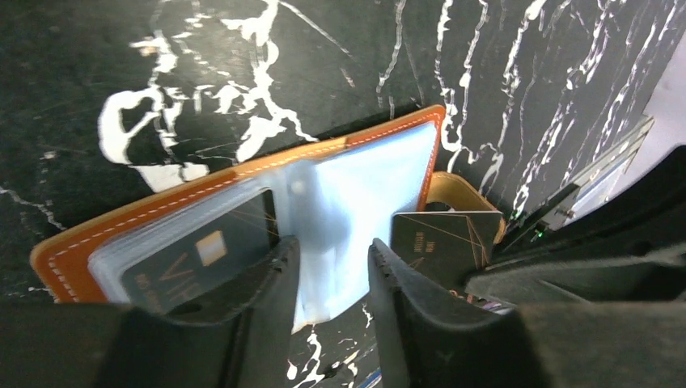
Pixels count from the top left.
| depth to the spot at pixel [655, 153] | 48.8 centimeters |
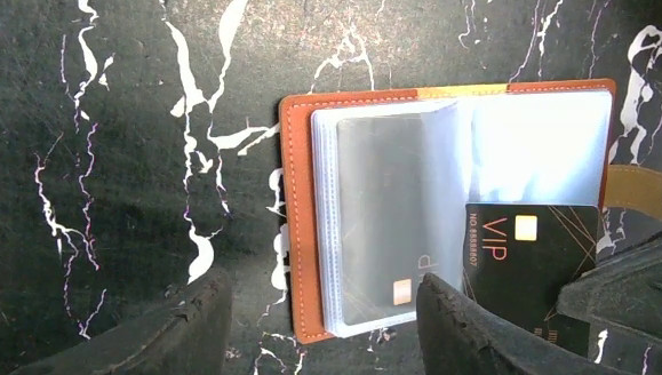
| depth to the spot at pixel [21, 92] | 16.7 centimeters |
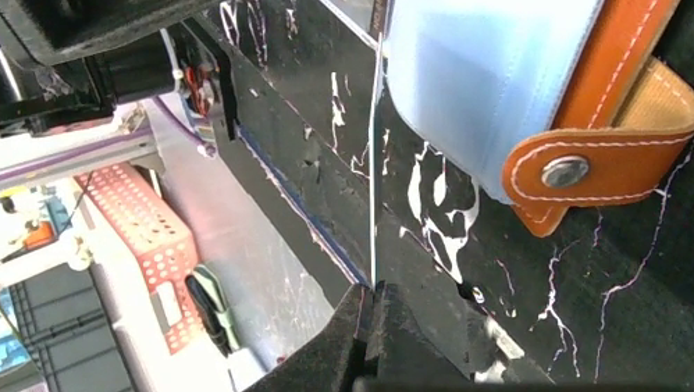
| depth to the spot at pixel [687, 81] | 12.1 centimeters |
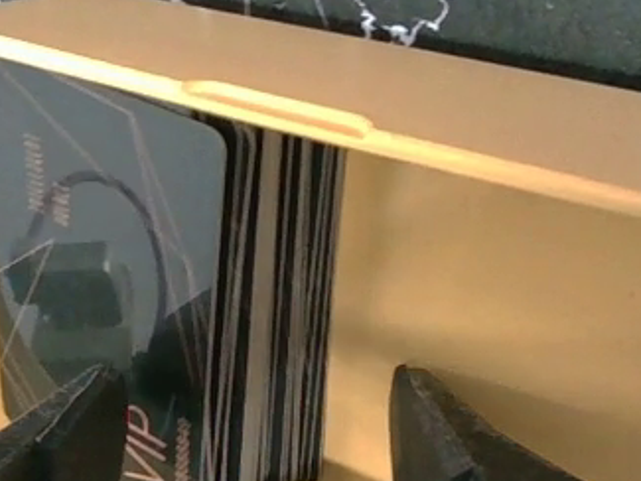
| depth to the spot at pixel [466, 146] | 8.8 centimeters |
